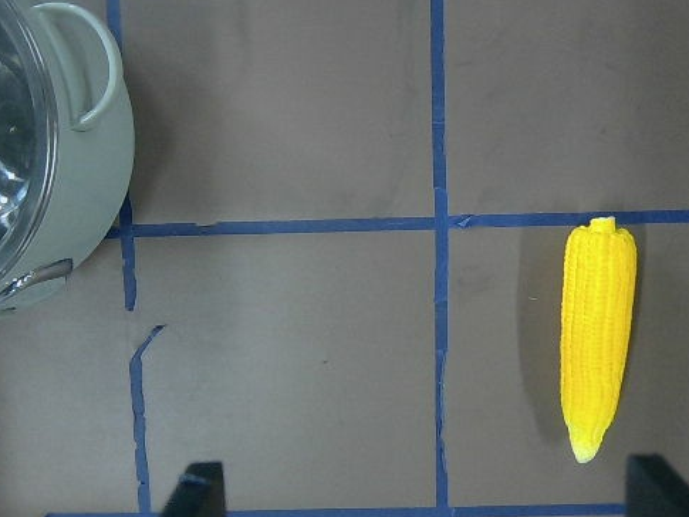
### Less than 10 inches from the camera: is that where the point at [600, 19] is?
no

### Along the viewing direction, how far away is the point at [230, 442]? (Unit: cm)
Roughly 53.9 centimetres.

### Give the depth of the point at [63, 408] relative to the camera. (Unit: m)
Approximately 0.541 metres.

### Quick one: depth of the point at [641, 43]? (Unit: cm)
Its depth is about 47.3 centimetres.

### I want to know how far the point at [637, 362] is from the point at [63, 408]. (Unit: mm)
My estimate is 457 millimetres.

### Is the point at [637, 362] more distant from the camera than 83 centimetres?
no

